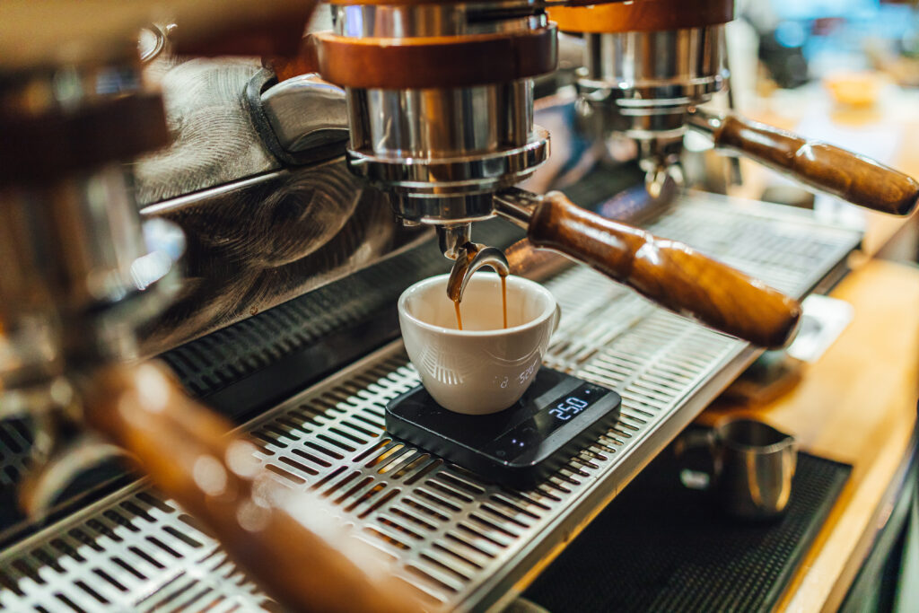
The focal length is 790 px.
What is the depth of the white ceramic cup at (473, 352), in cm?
49.7
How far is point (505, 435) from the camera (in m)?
0.501
